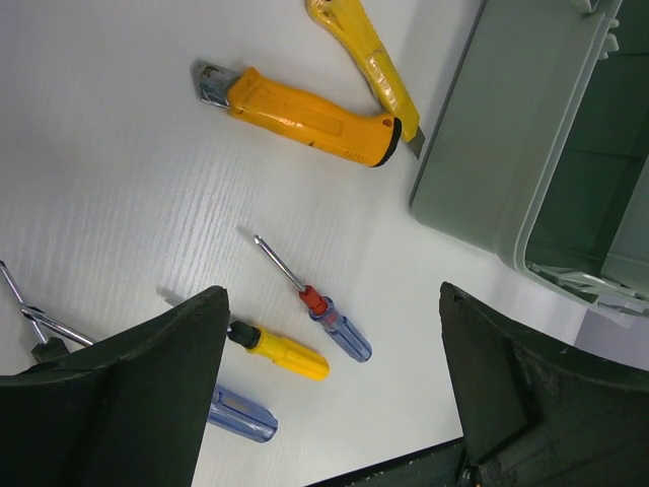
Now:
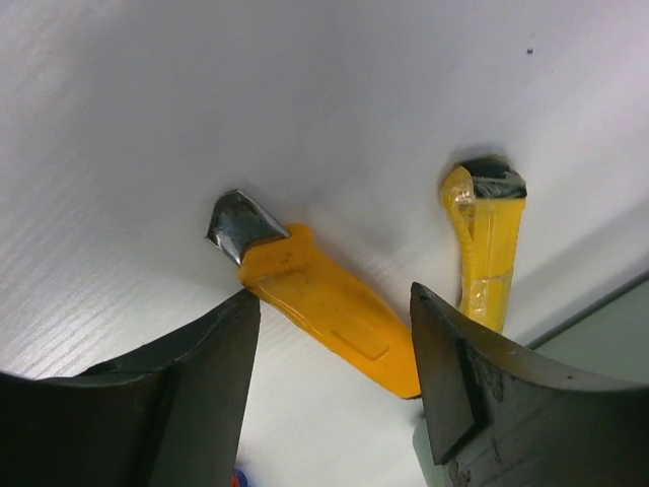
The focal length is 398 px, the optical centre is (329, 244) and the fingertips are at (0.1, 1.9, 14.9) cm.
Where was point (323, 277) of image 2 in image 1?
[276, 86]
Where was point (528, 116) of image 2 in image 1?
out of view
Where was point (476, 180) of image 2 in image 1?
out of view
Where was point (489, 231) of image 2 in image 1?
[350, 21]
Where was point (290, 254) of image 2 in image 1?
[249, 80]
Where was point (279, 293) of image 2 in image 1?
[256, 106]
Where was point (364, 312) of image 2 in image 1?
[313, 102]
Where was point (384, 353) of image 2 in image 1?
[343, 128]
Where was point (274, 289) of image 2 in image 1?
[251, 105]
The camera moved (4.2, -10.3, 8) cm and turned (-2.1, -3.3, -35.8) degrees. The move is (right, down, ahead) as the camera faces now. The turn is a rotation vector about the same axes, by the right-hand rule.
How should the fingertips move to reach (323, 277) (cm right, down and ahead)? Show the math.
Same point in image 1: (276, 86)
Lens distortion: small
With the camera's turn undone = (276, 86) rotated by (2.1, 3.3, 35.8) degrees = (405, 75)
Disparity in y = 75 - 277 = -202 px
Pixels from centre = 75 - 244 = -169 px
Depth = (focal length × move down - pixels from centre × move ahead) / disparity = (398 × (-10.3) - (-169) × 8) / (-202) = (-4099.4 - (-1352)) / (-202) = -2747.4 / (-202) = 13.6 cm
Right of the camera = (x - centre x) × depth / focal length = (323 - 329) × 13.6 / 398 = -0.2 cm
Down from the camera = (y - centre y) × depth / focal length = (277 - 244) × 13.6 / 398 = 1.1 cm
From the fingertips = (right, down, depth) - fingertips = (-0.2, 1.1, 13.6) - (0.1, 1.9, 14.9) = (-0.3, -0.8, -1.3) cm
Between the fingers? maybe
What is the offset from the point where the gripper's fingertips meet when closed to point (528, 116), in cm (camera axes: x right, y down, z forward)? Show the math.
Same point in image 1: out of view, so can't triangulate
Depth ≈ 13.8 cm
Right of the camera = (x - centre x) × depth / focal length = (528 - 329) × 13.8 / 398 = 6.9 cm
Down from the camera = (y - centre y) × depth / focal length = (116 - 244) × 13.8 / 398 = -4.4 cm
From the fingertips = (right, down, depth) - fingertips = (6.9, -4.4, 13.8) - (0.1, 1.9, 14.9) = (6.8, -6.3, -1.1) cm
Between the fingers? no
